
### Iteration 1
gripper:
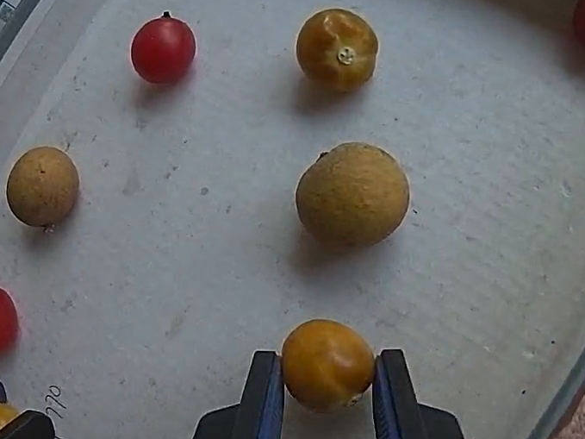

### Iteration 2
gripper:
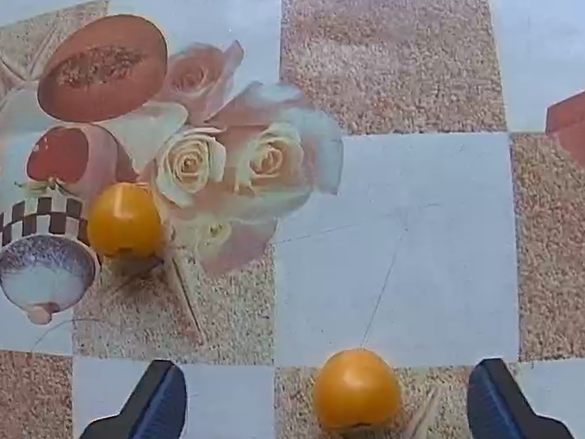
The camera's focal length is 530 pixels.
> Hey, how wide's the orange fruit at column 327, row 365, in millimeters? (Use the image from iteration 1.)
22 millimeters
